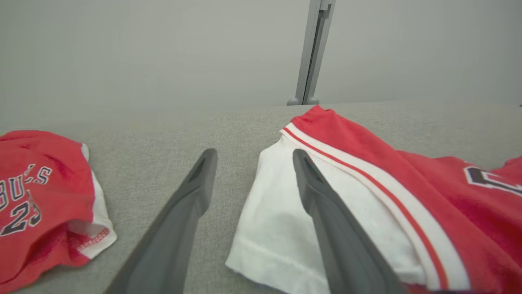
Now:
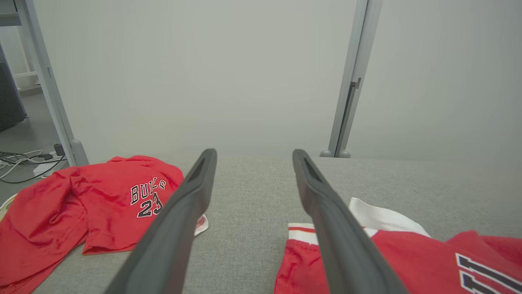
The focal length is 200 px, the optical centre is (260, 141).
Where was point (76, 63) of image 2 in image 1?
out of view
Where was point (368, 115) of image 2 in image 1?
[339, 53]
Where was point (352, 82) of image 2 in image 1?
[321, 11]
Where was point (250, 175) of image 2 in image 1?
[193, 140]
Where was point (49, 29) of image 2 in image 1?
out of view
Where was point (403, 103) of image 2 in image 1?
[377, 35]
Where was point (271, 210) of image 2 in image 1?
[224, 191]
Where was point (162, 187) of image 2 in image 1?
[43, 179]
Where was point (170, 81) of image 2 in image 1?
[74, 19]
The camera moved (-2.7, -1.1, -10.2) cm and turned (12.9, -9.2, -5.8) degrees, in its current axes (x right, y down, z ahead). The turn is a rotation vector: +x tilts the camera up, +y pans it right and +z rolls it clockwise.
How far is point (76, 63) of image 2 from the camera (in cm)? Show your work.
Same point in image 1: out of view, so can't triangulate
Depth by eye ≈ 62.1 cm
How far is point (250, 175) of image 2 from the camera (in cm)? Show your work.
Same point in image 1: (193, 140)
Lens distortion: small
Corrected for the turn = (193, 140) rotated by (-12.9, 9.2, 5.8) degrees = (224, 180)
Parallax in x = 224 - 250 = -26 px
Pixels from centre = 224 - 260 = -36 px
Depth = (focal length · move right - pixels from centre · move ahead) / parallax = (200 · (-2.7) - (-36) · (-10.2)) / (-26) = (-540 - 367.2) / (-26) = -907.2 / (-26) = 34.9 cm
